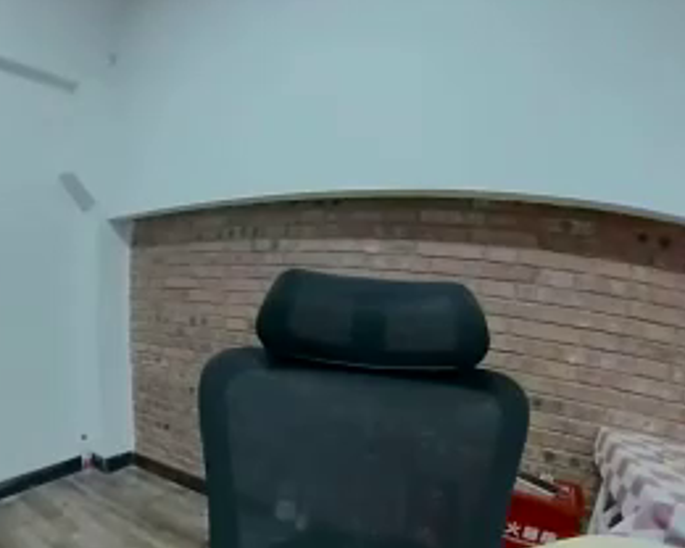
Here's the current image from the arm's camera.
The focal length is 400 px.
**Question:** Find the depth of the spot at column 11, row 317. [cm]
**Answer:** about 152.9 centimeters

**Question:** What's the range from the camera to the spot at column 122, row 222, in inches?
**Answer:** about 78.5 inches

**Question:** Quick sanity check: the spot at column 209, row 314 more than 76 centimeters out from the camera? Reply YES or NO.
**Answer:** YES

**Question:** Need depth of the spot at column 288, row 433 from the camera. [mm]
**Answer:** about 531 millimeters

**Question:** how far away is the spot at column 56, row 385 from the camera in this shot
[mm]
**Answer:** about 1699 millimeters

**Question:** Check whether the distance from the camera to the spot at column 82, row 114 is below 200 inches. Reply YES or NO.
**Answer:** YES

